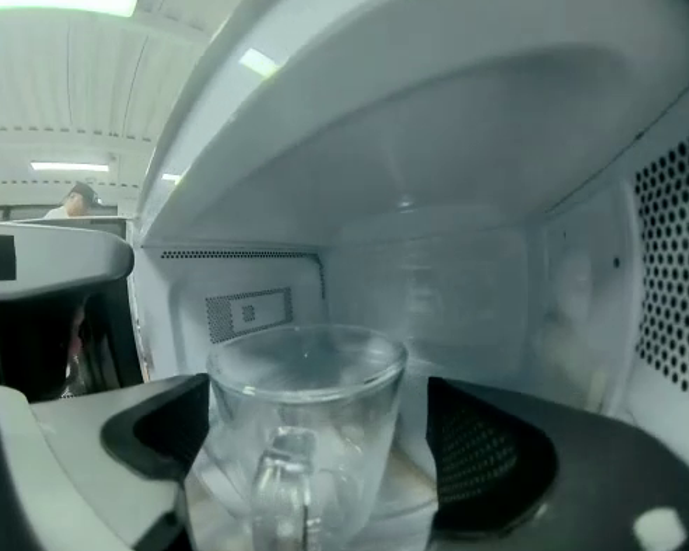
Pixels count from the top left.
**Question:** How long would a straight line from the surface at (353, 293) to the surface at (303, 261) be (cm)?
**Answer:** 9.0

**Question:** How long would a straight line from the surface at (242, 288) to the surface at (220, 260) be (cm)?
**Answer:** 5.3

**Question:** How long would a straight line from the surface at (209, 348) to the surface at (262, 327) be (cm)?
**Answer:** 8.2

**Question:** Identify whichever of the surface at (262, 327) and the surface at (303, 261) lies farther from the camera.
**Answer:** surface at (303, 261)

**Question:** How far into the scene is the surface at (261, 281), counting from the camera (cm)?
**Answer:** 26.3

**Question:** Guess how far the surface at (242, 288) is from the lens. In cm, please.
**Answer:** 24.1

